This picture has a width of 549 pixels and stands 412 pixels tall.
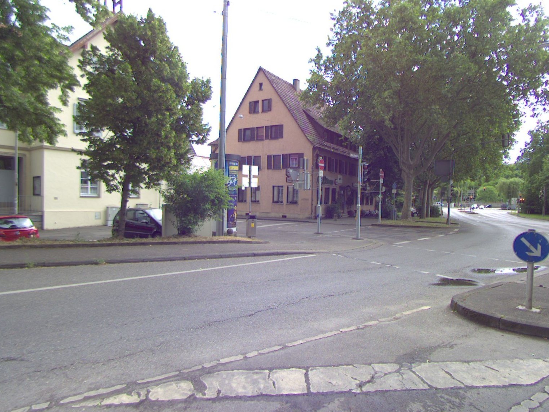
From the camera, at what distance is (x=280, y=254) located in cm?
1015

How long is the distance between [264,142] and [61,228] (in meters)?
20.0

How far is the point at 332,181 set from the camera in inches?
1440

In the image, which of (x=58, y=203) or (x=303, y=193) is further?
(x=303, y=193)

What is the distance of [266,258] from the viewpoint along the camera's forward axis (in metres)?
9.34

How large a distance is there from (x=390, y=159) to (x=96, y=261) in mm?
34962

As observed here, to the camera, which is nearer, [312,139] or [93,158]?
[93,158]

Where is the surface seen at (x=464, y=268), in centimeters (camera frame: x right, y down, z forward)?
(472, 150, 882)

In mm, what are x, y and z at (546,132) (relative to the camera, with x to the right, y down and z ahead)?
(54291, -14068, 70791)

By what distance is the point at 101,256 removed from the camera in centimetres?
823

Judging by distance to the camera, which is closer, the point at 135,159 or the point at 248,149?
the point at 135,159

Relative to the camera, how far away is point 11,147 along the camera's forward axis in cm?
2113

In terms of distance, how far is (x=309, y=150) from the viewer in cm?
3236

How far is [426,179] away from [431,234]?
2965cm

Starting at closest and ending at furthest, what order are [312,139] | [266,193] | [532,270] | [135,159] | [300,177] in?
[532,270] < [135,159] < [300,177] < [312,139] < [266,193]

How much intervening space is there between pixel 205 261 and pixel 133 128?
17.9ft

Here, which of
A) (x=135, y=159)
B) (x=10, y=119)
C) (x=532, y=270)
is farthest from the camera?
(x=10, y=119)

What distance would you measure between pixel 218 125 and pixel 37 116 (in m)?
6.40

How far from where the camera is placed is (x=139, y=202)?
24.4 metres

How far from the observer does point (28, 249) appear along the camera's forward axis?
8667mm

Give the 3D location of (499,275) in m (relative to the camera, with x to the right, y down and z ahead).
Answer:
(5.06, 1.50, 7.98)

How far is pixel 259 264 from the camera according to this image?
858 centimetres

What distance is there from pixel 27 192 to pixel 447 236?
24.2m
